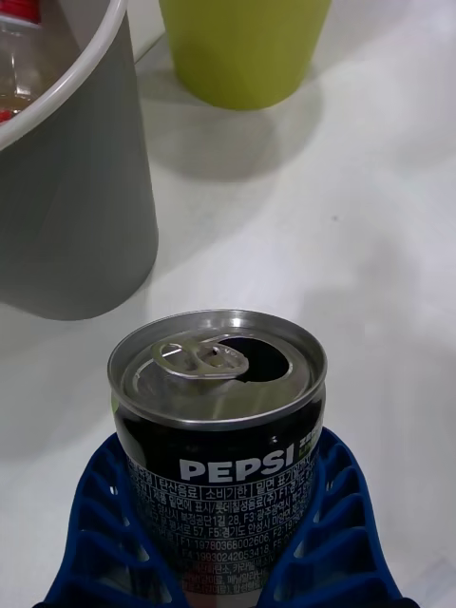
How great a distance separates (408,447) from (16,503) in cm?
31.9

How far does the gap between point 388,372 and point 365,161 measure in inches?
8.69

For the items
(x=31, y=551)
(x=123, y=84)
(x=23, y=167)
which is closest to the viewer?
(x=23, y=167)

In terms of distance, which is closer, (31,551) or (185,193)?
(31,551)

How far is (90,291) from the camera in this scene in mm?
275

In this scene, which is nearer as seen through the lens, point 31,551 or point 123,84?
point 123,84

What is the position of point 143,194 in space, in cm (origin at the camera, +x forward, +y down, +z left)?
(25.4, -7.6, 5.6)

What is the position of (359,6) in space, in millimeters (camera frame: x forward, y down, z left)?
(461, -374, -166)

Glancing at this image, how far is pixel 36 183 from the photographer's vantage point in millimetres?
148

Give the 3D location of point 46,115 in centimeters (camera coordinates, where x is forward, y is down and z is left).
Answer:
(12.5, -6.4, 6.1)

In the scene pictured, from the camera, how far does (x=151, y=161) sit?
38.8 centimetres

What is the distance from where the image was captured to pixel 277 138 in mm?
399

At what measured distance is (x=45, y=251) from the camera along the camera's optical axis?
193 mm

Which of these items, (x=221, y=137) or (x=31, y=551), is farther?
(x=221, y=137)

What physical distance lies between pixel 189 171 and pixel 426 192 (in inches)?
9.64

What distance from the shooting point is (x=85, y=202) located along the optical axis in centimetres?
18.3

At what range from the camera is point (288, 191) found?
380mm

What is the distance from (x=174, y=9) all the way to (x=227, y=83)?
7.7cm

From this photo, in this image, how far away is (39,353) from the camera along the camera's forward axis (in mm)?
327

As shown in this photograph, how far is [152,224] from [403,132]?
0.30 meters

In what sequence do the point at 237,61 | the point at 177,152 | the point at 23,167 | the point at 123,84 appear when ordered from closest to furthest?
the point at 23,167
the point at 123,84
the point at 237,61
the point at 177,152

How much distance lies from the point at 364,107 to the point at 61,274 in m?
0.38

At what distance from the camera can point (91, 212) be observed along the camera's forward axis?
0.19 meters
